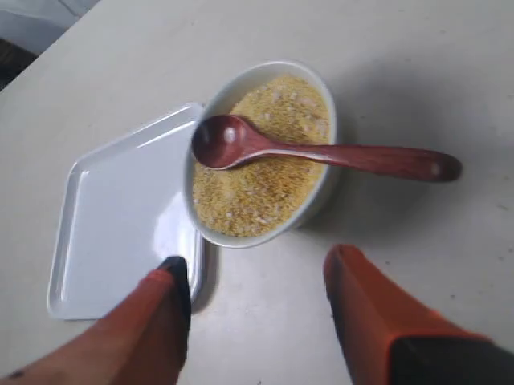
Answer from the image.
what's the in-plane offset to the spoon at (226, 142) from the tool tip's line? 0.8in left / 0.1in up
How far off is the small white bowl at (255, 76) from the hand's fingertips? 7.2in
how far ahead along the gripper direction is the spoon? 6.1in
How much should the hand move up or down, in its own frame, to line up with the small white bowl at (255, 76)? 1.7in up
